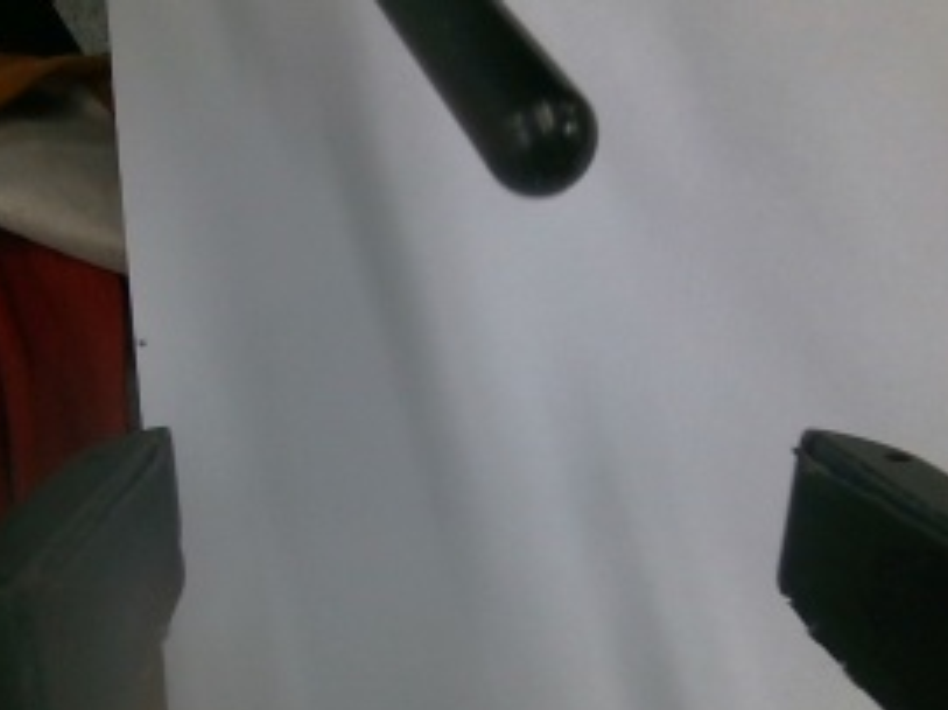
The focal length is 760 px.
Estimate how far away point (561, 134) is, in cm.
7.9
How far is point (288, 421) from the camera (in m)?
0.196
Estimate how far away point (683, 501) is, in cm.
17.4
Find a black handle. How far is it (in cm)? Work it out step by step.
Position in the image: (519, 106)
Edge pixels: (453, 107), (540, 49)
Span in the image = √((540 − 453)² + (107 − 49)²) = 105 px
Physical span ≈ 1.1 cm
Depth = focal length × physical span ÷ span in the image = 760 × 1.1 ÷ 105 = 8.0 cm
